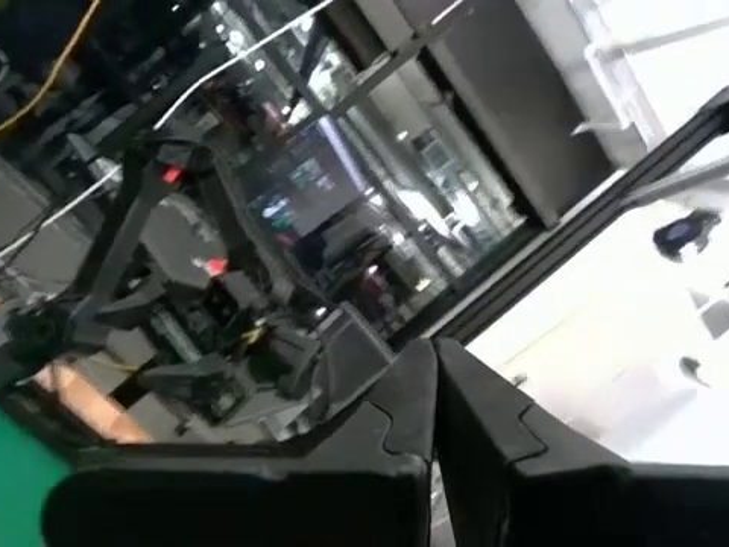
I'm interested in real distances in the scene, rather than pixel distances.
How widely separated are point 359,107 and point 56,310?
9.518 ft

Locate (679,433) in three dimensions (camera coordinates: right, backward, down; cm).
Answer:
(166.9, -253.7, 84.8)

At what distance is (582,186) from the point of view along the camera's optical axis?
127.18 inches

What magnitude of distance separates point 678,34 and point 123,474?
2.973 meters

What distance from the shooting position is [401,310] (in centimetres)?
359.2

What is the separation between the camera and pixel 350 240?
11.403 ft

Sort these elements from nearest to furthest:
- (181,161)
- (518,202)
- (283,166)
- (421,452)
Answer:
(421,452) → (181,161) → (283,166) → (518,202)

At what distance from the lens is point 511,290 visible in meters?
0.670

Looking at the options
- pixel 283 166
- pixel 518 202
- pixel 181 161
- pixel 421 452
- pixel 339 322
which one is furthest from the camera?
pixel 518 202

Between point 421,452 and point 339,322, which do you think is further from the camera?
point 339,322

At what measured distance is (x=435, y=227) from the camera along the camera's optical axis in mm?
3484

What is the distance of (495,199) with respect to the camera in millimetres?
3508

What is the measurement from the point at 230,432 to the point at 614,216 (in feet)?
1.850

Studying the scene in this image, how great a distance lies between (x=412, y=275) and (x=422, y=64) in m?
1.408

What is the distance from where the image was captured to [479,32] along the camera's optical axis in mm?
2898

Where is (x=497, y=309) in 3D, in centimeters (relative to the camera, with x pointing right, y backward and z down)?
(18.3, -67.3, 4.9)

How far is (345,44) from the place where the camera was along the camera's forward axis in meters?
2.947

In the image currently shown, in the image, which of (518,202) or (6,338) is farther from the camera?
(518,202)

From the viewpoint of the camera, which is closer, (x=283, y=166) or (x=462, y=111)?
(x=283, y=166)

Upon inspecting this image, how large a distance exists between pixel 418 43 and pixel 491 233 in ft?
4.511

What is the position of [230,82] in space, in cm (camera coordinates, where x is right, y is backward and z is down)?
(-33.3, -122.7, -47.4)

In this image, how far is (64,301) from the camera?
24.20 inches

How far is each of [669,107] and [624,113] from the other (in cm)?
21.8
